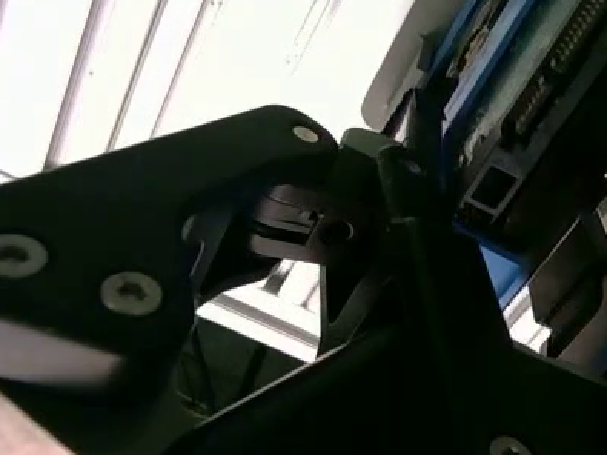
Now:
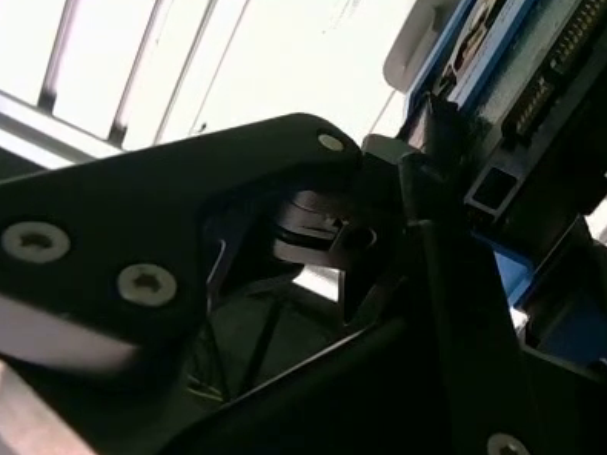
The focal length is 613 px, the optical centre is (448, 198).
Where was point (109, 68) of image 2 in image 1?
[37, 104]
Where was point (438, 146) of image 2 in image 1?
moved
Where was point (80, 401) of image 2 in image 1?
on the gripper
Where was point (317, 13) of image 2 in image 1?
[279, 41]
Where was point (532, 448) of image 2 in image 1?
on the gripper
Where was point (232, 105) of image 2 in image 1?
hidden
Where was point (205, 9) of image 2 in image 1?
[145, 37]
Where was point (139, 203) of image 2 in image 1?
on the gripper
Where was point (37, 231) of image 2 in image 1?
on the gripper
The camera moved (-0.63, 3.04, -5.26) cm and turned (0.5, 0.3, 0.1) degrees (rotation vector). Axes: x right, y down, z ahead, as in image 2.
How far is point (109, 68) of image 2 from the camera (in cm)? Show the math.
In image 1: (37, 104)
Lens distortion: too large to triangulate
Estimated depth ≈ 32.9 cm
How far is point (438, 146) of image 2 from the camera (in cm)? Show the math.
In image 1: it moved, so can't triangulate
Estimated depth ≈ 12.9 cm
